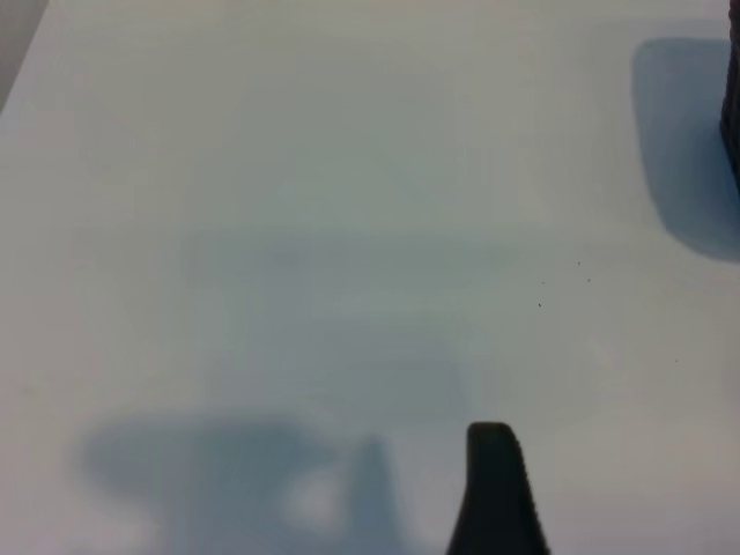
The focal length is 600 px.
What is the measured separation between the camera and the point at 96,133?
38.4 cm

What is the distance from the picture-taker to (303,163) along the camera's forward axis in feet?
1.235

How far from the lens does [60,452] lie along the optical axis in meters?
0.284

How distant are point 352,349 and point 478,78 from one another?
22.2 centimetres

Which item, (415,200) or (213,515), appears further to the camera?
(415,200)

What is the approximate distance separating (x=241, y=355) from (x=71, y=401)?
0.084 m

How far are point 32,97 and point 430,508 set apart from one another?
0.359 m

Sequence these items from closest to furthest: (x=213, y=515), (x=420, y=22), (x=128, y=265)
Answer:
(x=213, y=515) → (x=128, y=265) → (x=420, y=22)

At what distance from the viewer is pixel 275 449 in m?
0.287

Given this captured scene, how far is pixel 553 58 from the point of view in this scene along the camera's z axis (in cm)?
43.3

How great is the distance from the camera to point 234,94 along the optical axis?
40.5cm

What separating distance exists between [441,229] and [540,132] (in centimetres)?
10.5

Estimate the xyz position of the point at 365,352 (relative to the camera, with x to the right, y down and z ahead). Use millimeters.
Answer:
(-6, 47, 313)

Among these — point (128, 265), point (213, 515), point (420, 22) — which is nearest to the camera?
point (213, 515)

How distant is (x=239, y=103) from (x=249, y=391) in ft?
0.657

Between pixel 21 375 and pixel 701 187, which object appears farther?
pixel 701 187

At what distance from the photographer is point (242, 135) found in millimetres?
387

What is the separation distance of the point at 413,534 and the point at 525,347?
11.0 centimetres

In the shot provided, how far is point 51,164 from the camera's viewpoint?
37.1 cm

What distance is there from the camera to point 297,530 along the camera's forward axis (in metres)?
0.269

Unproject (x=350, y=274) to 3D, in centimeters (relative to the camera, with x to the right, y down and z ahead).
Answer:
(-1.5, 0.7, 33.7)

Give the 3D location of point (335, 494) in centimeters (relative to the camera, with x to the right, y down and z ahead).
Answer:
(-1.9, 10.7, 27.7)

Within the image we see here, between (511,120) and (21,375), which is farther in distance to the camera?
(511,120)
